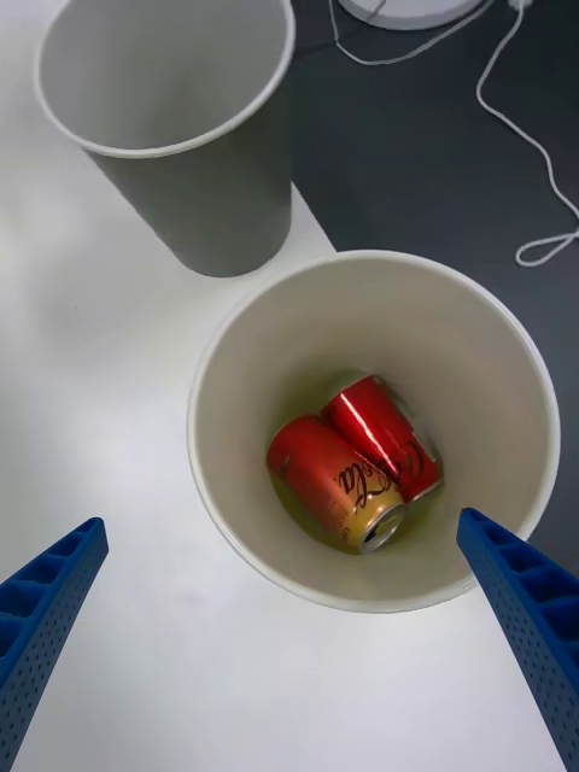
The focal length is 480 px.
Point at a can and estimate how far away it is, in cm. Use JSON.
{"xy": [349, 497], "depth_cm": 35.4}
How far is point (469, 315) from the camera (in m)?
0.295
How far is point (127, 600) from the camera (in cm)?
48.2
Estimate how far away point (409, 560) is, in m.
0.316
